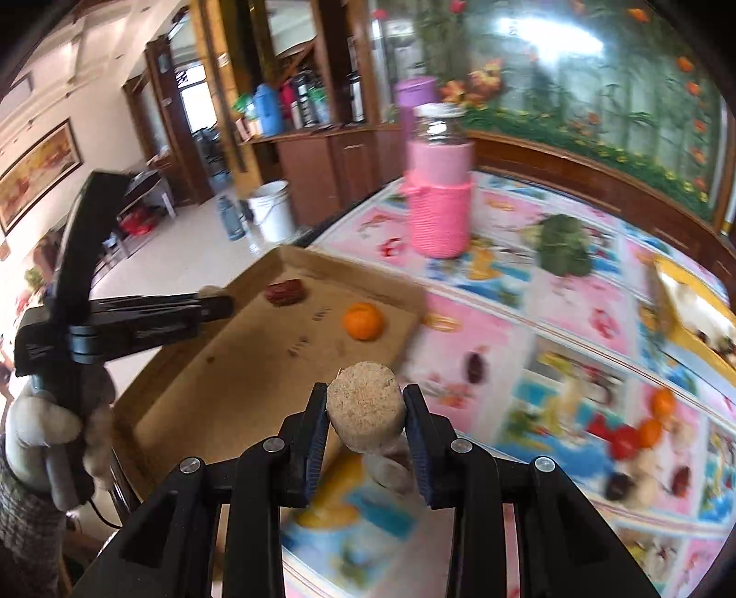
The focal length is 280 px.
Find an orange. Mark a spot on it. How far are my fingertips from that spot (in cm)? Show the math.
Where the fingertips would meet: at (366, 395), depth ~ 12.9 cm
Orange: at (364, 321), depth ~ 25.1 cm
Forward = object depth - fingertip depth = 25.1 - 12.9 = 12.2 cm
Right of the fingertips ~ -0.1 cm
Down from the fingertips ~ -3.3 cm
Straight-line distance = sqrt(forward**2 + right**2 + down**2) = sqrt(12.2**2 + (-0.1)**2 + (-3.3)**2) = 12.6 cm
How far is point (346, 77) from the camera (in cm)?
112.2
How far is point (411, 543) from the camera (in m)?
0.14
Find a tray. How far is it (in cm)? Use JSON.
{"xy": [184, 405], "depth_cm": 23.3}
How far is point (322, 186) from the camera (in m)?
1.48
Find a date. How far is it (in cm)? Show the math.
Position in the image: (285, 292)
Opposite edges: (266, 299), (307, 287)
Size in pixels = sqrt((307 - 266)**2 + (299 - 287)**2) = 43 px
Actual size ~ 4.8 cm
Distance = focal length * actual size / size in pixels = 280 * 4.8 / 43 = 31.3 cm
